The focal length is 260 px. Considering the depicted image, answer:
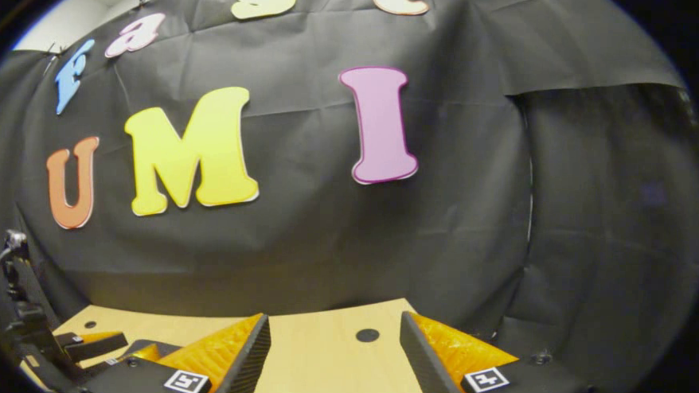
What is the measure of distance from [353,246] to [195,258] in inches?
15.95

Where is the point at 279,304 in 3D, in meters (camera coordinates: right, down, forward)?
(-0.180, 0.319, 0.592)

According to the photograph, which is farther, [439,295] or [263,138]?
[439,295]

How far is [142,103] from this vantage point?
46.4 cm

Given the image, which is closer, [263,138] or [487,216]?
[263,138]

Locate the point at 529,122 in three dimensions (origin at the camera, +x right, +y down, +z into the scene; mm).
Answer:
(564, -274, 616)

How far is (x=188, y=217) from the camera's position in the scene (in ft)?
1.719

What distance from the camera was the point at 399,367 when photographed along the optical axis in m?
0.362

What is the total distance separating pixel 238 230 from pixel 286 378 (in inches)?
15.12

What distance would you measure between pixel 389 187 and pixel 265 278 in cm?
39.9

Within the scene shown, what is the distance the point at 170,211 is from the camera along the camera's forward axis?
0.515 metres

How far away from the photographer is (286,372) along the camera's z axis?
0.358 meters

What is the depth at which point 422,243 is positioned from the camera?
2.125ft

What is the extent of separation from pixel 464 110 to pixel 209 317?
96.3 centimetres

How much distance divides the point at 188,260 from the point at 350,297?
44.5cm

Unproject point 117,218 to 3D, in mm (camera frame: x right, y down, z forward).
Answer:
(-617, 51, 464)

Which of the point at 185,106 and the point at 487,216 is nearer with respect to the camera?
the point at 185,106

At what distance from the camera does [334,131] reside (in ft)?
1.868

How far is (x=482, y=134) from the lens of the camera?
2.049 feet

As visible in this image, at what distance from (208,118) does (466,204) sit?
0.704 meters

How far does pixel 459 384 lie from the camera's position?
2.35 inches
